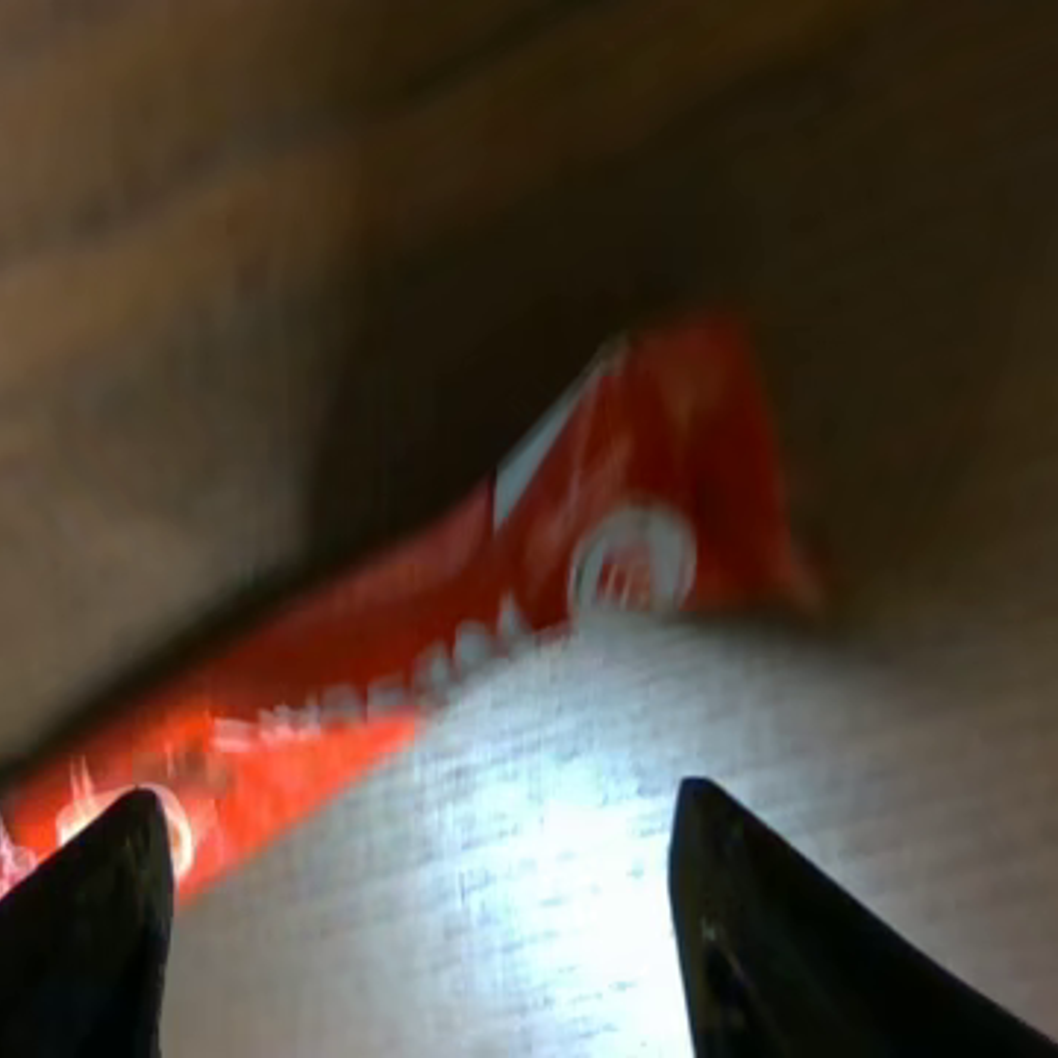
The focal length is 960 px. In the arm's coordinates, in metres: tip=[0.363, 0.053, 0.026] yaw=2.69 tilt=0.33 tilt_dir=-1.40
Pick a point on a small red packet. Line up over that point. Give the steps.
Small red packet: at (627, 515)
Where the gripper would land: (459, 732)
Offset right in the image ≈ 0.021 m
Offset up in the image ≈ 0.036 m
Image right, in the arm's axes = (cos(yaw), sin(yaw)) = (cos(2.69), sin(2.69)) = (-0.900, 0.436)
Image up, in the arm's axes = (-sin(yaw), cos(yaw)) = (-0.436, -0.900)
Move = offset right × image right + offset up × image up = 0.021 × (-0.900, 0.436) + 0.036 × (-0.436, -0.900) = (-0.035, -0.023) m
New position = tip + move = (0.363, 0.053) + (-0.035, -0.023) = (0.328, 0.030) m
Length of the move = √((-0.035)² + (-0.023)²) = 0.042 m
Lined up before moving (within 0.02 m)? 0.042 ≥ 0.02, so no
